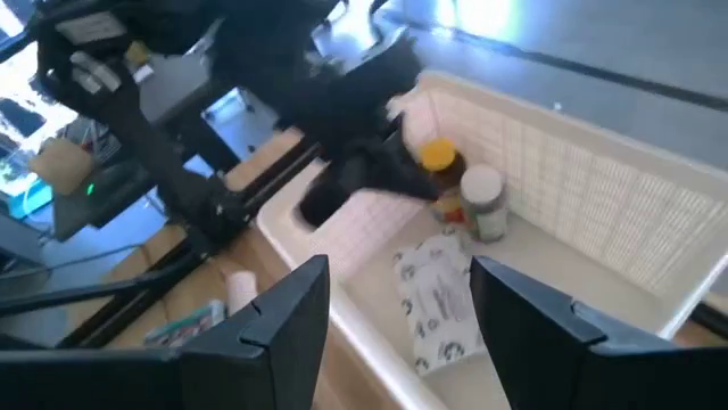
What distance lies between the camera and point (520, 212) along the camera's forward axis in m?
0.54

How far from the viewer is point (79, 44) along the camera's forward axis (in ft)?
1.12

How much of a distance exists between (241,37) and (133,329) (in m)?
0.68

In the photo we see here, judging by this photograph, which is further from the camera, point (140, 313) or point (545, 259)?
point (140, 313)

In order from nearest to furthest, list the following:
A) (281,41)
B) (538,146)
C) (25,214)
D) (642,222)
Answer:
1. (281,41)
2. (642,222)
3. (538,146)
4. (25,214)

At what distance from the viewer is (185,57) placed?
40.34 inches

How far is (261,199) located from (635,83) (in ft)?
6.04

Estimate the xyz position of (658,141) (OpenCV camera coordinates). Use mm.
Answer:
(1175, -262, 1506)

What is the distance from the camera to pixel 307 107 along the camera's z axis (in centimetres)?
27.1

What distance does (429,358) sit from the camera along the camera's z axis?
0.45 meters

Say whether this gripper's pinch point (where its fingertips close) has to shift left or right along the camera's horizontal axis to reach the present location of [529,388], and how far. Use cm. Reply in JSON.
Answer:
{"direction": "right", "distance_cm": 2.2}

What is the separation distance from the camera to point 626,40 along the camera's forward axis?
75.20 inches

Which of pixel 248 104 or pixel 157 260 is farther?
pixel 248 104

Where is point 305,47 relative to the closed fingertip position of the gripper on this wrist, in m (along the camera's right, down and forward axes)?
(-0.054, -0.123, 0.135)

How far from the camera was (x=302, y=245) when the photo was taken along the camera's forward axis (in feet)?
1.62

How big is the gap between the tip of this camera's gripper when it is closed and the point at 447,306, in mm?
382

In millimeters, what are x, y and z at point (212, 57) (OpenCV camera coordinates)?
(-113, -105, 262)

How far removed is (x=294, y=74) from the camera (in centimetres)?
25.9

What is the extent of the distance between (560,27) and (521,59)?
32.2 cm

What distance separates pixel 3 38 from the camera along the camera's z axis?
2499 mm

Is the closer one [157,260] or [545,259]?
[545,259]

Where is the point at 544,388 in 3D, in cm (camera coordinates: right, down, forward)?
(3.3, 3.5, 7.0)

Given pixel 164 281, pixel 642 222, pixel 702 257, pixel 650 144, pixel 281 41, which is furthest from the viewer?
pixel 650 144

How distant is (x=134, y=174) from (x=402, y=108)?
0.73 meters

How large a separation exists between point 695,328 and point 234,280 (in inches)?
24.63

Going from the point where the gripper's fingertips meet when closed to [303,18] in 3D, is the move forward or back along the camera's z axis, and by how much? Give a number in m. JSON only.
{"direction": "forward", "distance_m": 0.108}

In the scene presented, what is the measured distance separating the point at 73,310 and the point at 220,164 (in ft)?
1.52
